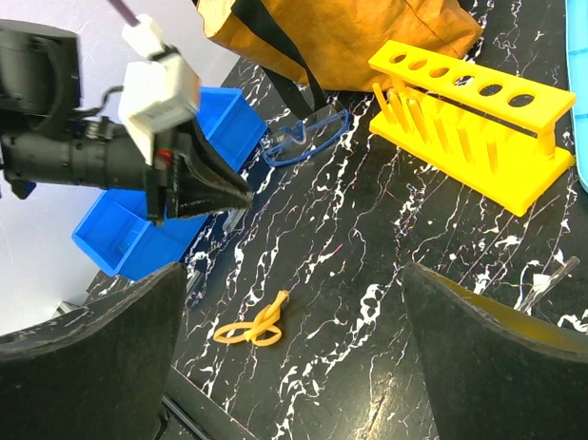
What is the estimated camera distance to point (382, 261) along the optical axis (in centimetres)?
41.7

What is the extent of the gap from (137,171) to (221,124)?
294 mm

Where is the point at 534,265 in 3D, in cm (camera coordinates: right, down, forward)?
(22.1, 4.2, 33.5)

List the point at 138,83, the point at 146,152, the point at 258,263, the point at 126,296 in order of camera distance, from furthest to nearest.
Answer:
the point at 258,263 → the point at 146,152 → the point at 138,83 → the point at 126,296

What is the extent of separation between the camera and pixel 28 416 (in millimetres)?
62

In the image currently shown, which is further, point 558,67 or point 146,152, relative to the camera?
point 558,67

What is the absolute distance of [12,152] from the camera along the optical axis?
0.935ft

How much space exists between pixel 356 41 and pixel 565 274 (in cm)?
36.3

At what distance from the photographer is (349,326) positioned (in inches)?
15.70

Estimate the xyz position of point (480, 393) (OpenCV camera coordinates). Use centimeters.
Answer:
(4.4, 4.1, 8.6)

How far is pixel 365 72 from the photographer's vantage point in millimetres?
521

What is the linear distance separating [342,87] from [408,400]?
43.5 cm

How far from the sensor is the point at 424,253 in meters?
0.395

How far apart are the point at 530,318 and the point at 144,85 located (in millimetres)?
250

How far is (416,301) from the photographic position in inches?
5.17

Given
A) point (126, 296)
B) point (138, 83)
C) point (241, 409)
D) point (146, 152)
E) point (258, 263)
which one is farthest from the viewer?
point (258, 263)

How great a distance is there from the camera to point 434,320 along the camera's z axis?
0.114 m

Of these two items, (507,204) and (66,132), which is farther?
(507,204)

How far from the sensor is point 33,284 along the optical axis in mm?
683

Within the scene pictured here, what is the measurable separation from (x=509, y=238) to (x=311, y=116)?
31.3 cm

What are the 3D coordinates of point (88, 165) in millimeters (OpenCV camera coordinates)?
(-165, -43, 300)

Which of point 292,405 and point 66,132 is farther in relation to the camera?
point 292,405

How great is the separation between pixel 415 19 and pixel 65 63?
0.401 metres
